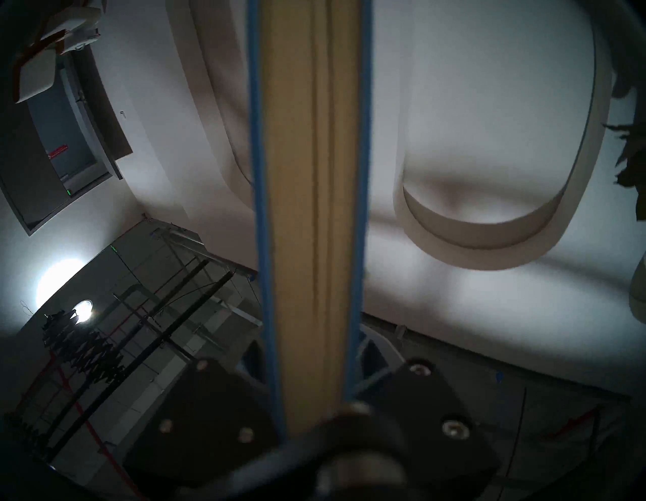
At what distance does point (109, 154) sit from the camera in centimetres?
258.0

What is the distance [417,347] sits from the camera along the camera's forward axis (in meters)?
1.897

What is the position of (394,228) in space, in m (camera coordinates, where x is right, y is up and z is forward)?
(0.435, 0.114, 1.353)

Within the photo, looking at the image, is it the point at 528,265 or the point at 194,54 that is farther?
the point at 194,54

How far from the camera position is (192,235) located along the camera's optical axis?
3.378 metres

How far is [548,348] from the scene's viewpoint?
1.292 meters

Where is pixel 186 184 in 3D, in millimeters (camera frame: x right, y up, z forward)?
(-1209, 590, 2181)

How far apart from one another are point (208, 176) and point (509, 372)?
277.4 centimetres

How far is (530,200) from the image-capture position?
1047 millimetres

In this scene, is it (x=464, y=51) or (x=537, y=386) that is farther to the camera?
(x=537, y=386)

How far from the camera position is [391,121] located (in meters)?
0.994

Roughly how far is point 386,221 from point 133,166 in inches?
134.38

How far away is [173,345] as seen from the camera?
194.2 cm

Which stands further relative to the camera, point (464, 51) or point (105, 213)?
point (105, 213)

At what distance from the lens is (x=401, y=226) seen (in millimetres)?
1321

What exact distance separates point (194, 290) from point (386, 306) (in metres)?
3.390

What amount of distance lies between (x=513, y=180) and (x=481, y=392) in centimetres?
162.2
